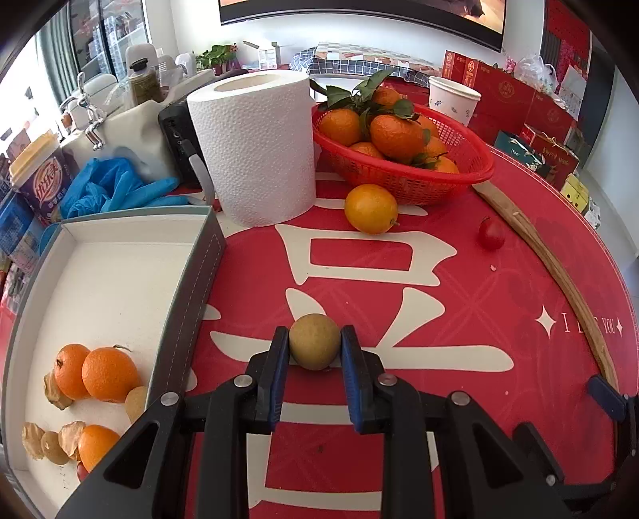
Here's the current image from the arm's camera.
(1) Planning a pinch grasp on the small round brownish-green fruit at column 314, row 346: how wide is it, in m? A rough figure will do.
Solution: About 0.02 metres
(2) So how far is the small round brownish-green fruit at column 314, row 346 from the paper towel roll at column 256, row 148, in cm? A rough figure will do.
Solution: About 11 centimetres
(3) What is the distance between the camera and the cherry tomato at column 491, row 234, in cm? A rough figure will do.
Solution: About 15 centimetres
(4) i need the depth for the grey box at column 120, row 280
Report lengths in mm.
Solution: About 149 millimetres
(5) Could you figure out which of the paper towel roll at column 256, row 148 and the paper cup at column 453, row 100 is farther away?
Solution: The paper cup
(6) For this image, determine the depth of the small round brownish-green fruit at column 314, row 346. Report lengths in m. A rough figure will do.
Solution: About 0.10 metres
